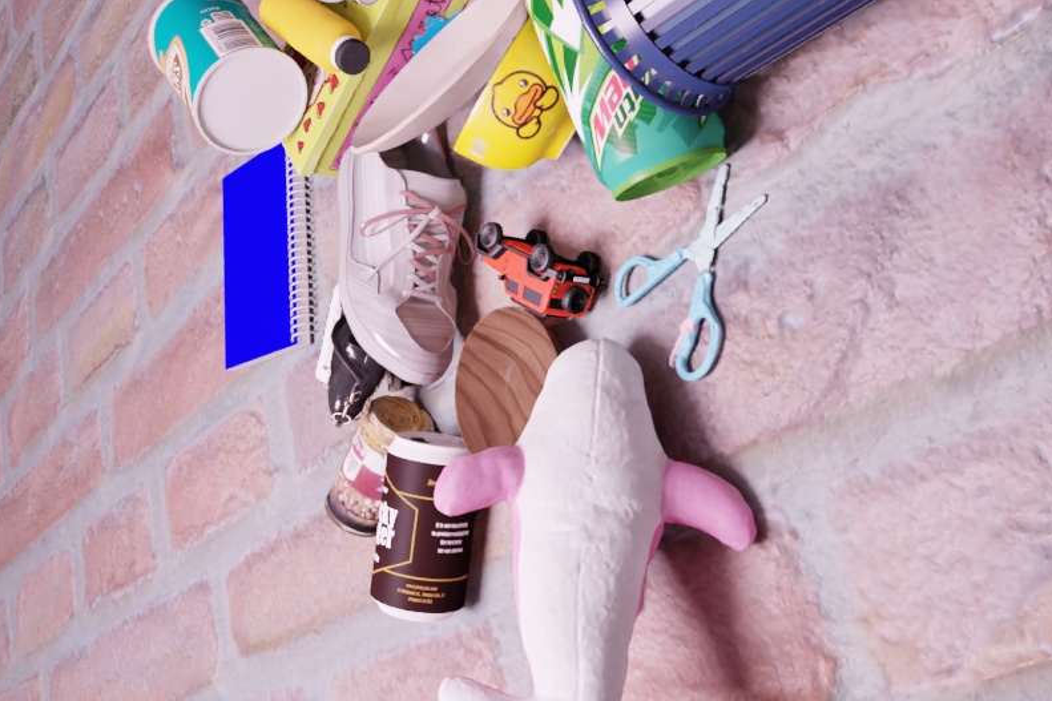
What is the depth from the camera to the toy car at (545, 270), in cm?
85.4
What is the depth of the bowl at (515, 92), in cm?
84.6
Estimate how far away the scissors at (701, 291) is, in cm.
77.3
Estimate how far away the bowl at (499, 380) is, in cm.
86.8
